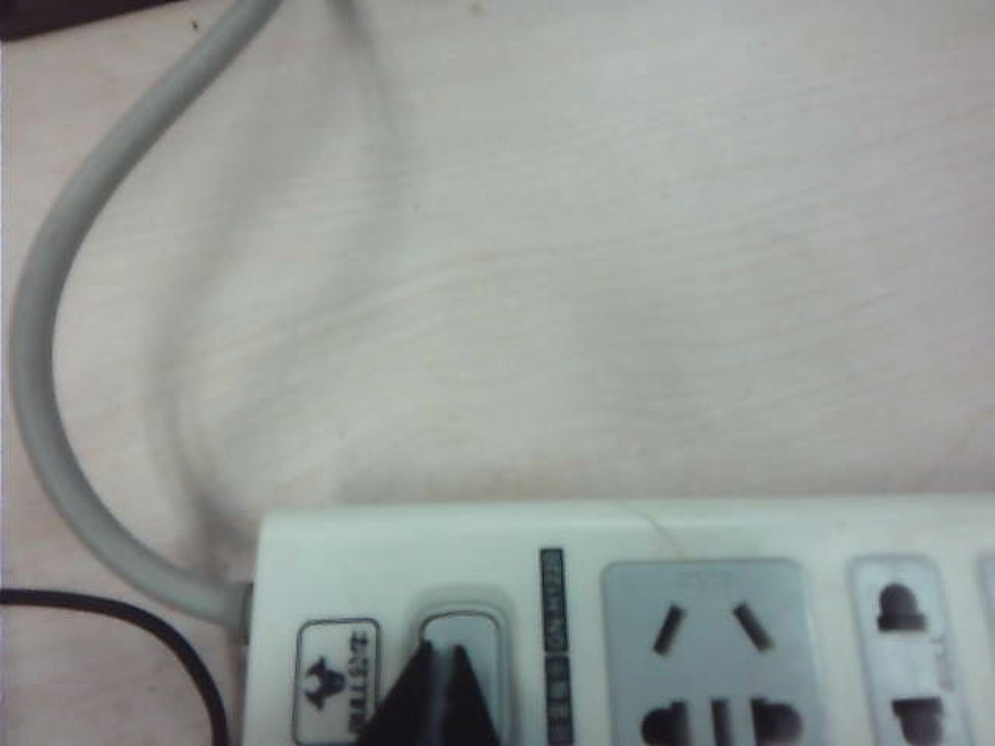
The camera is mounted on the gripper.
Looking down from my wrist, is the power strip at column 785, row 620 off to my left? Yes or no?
no

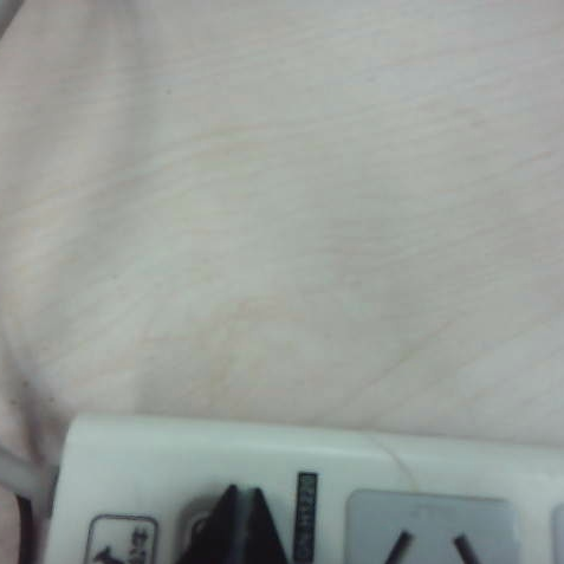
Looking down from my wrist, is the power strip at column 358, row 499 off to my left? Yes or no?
no

